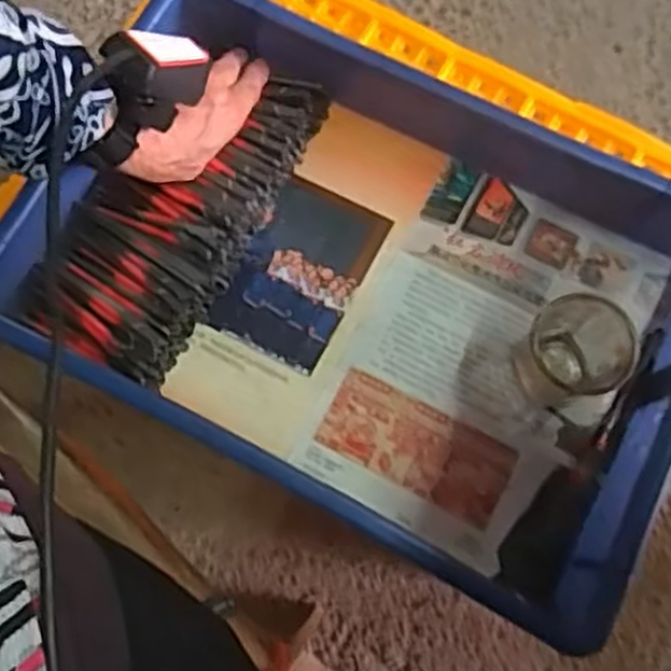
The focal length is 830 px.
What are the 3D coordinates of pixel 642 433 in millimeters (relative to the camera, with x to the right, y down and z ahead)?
(188, 59, 516)

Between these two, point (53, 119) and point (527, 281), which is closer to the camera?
point (53, 119)

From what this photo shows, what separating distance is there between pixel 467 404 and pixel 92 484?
251mm

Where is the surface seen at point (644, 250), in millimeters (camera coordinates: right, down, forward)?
(216, -60, 583)

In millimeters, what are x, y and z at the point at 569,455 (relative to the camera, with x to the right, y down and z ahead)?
(150, 76, 543)

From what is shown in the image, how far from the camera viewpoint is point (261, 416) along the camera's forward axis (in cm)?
55.1

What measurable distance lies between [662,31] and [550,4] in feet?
0.417

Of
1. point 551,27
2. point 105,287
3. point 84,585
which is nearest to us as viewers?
point 84,585

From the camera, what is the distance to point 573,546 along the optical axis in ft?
1.708

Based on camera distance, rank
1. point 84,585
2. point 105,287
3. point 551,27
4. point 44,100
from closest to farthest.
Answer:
point 84,585 < point 44,100 < point 105,287 < point 551,27

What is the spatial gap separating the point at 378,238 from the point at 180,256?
5.52 inches

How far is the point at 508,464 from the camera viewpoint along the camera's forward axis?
54.4 centimetres

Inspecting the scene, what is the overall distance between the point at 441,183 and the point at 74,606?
0.394 metres

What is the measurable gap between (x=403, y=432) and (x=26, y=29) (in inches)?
12.91

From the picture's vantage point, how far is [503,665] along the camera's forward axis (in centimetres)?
77.3

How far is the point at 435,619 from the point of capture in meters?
0.781

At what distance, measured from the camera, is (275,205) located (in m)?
0.585

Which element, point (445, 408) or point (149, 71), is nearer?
point (149, 71)

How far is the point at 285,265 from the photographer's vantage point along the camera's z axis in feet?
1.899

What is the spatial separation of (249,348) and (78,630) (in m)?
0.280

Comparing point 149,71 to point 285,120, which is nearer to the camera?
point 149,71

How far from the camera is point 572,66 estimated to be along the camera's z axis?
915 millimetres

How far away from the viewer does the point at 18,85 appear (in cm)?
38.1
